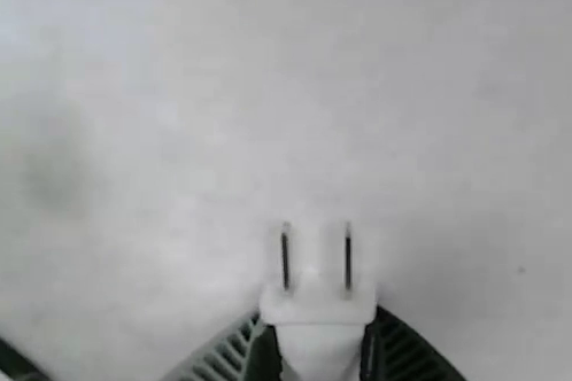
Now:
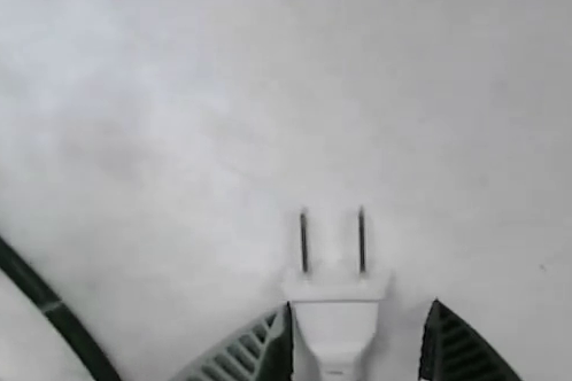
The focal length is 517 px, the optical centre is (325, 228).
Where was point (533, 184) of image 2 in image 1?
[537, 191]
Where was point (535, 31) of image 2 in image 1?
[547, 30]
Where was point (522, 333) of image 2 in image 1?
[518, 334]
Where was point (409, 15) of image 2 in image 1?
[408, 14]
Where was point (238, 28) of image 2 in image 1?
[208, 32]
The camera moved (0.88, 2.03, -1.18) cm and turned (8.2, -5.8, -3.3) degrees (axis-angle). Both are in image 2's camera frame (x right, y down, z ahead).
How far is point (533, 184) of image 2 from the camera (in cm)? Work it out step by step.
In image 1: (537, 191)
Lens distortion: small
With the camera's turn undone = (537, 191) rotated by (-8.2, 5.8, 3.3) degrees = (601, 280)
Shift in y = 280 - 184 = 96 px
Pixels from centre = 280 - 228 = 52 px
Depth = (focal length * move down - pixels from centre * move ahead) / shift = (517 * 2.03 - 52 * (-1.18)) / 96 = (1049.51 - (-61.36)) / 96 = 1110.87 / 96 = 11.6 cm
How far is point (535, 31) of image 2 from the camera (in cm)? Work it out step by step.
In image 1: (547, 30)
Lens distortion: small
With the camera's turn undone = (547, 30) rotated by (-8.2, 5.8, 3.3) degrees = (610, 118)
Shift in y = 118 - 31 = 87 px
Pixels from centre = 118 - 228 = -110 px
Depth = (focal length * move down - pixels from centre * move ahead) / shift = (517 * 2.03 - (-110) * (-1.18)) / 87 = (1049.51 - 129.8) / 87 = 919.71 / 87 = 10.6 cm
